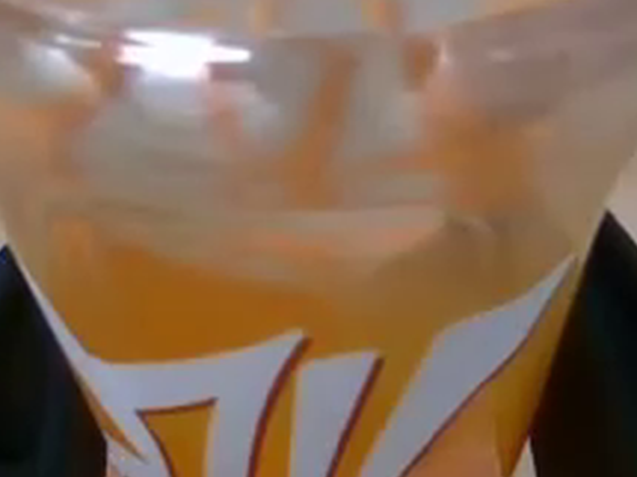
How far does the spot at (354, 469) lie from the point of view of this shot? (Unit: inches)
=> 3.4 inches
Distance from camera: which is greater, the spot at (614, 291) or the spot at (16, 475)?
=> The spot at (614, 291)
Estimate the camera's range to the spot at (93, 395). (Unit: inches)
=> 3.4 inches
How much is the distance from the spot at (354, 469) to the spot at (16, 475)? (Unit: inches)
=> 1.1 inches
